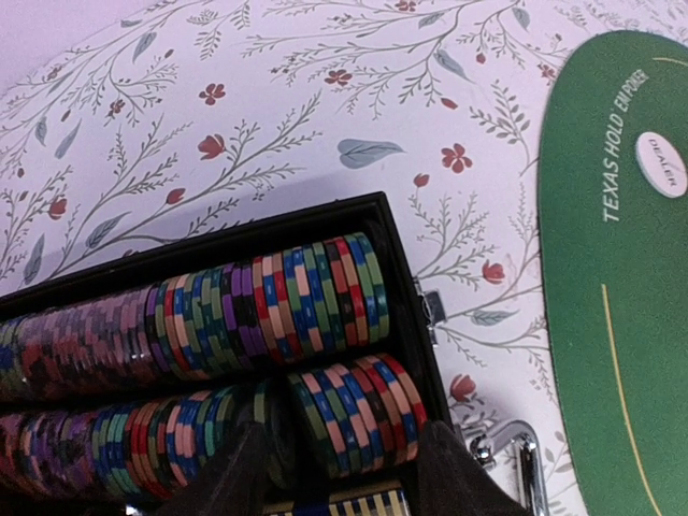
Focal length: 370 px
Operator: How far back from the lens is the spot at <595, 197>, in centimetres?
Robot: 16.4 centimetres.
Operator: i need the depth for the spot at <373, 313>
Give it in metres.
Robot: The spot at <373, 313> sits about 0.111 metres away.
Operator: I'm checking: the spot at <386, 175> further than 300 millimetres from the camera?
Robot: nope
